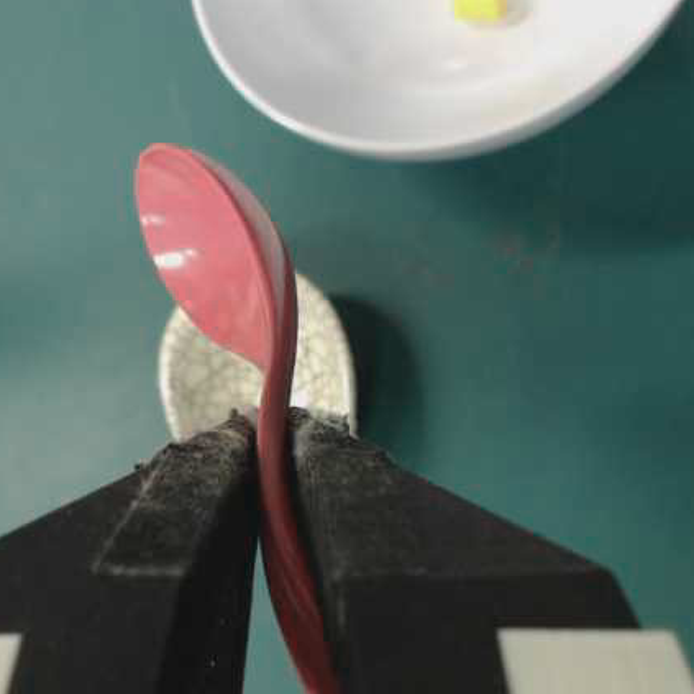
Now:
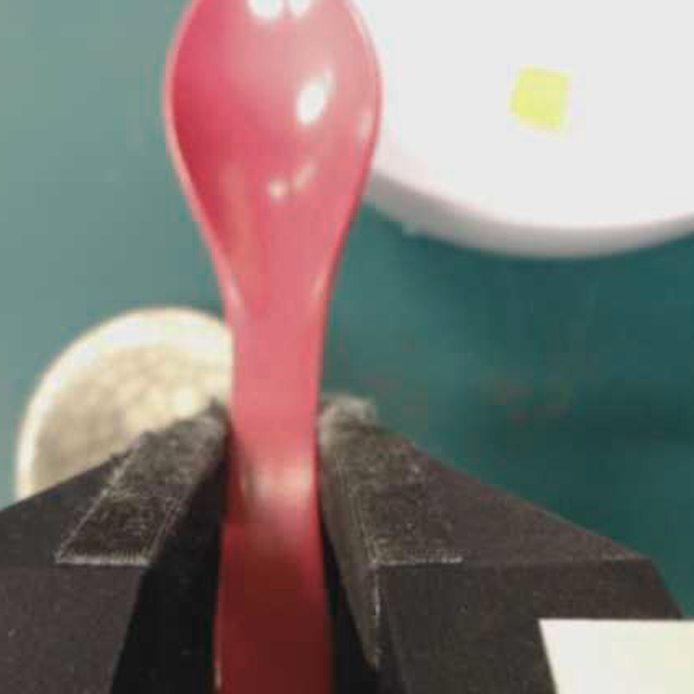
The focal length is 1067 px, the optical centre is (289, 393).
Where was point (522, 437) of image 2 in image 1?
[526, 283]
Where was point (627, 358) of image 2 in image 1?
[599, 196]
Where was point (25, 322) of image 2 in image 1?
[144, 291]
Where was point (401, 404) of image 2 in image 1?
[429, 281]
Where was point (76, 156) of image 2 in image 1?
[146, 149]
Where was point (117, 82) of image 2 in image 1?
[160, 77]
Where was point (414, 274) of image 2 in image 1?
[420, 173]
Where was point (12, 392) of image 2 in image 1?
[149, 347]
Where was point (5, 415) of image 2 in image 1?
[149, 365]
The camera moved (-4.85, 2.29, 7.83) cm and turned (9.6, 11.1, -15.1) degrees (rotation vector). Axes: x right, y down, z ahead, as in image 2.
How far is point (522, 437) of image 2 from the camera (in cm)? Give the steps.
Match in image 1: (526, 283)
Lens distortion: small
Without the rotation = (526, 283) rotated by (-9.6, -11.1, 15.1) degrees = (314, 498)
Shift in x = 314 - 522 = -208 px
Pixels from centre = 314 - 289 = 25 px
Depth = (focal length * move right - pixels from centre * move ahead) / shift = (1067 * (-4.85) - 25 * 7.83) / (-208) = (-5174.95 - 195.75) / (-208) = -5370.7 / (-208) = 25.8 cm
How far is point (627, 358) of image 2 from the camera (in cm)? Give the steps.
Match in image 1: (599, 196)
Lens distortion: small
Without the rotation = (599, 196) rotated by (-9.6, -11.1, 15.1) degrees = (399, 436)
Shift in x = 399 - 627 = -228 px
Pixels from centre = 399 - 289 = 110 px
Depth = (focal length * move right - pixels from centre * move ahead) / shift = (1067 * (-4.85) - 110 * 7.83) / (-228) = (-5174.95 - 861.3) / (-228) = -6036.25 / (-228) = 26.5 cm
